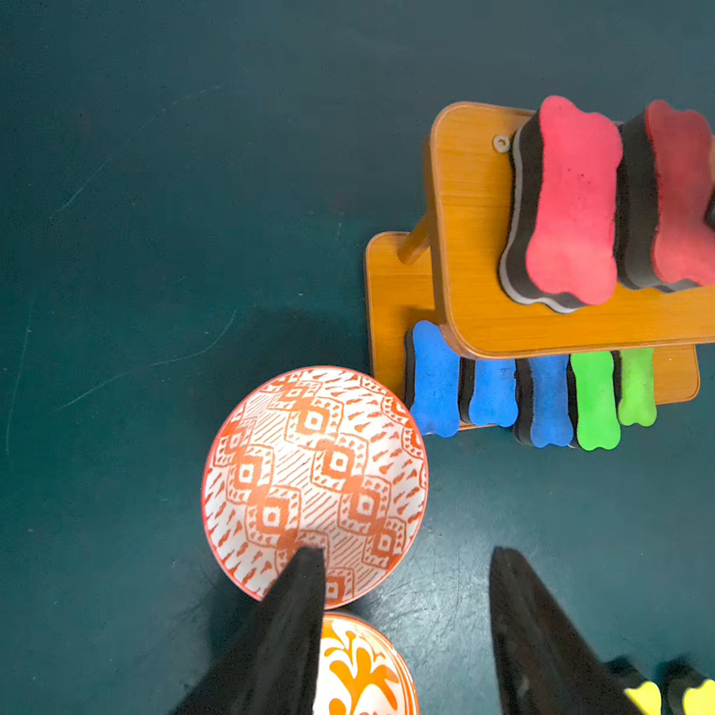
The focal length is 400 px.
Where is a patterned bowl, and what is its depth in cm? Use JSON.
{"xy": [317, 457], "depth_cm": 25.2}
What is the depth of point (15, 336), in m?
0.225
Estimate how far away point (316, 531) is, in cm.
24.0
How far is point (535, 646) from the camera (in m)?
0.069
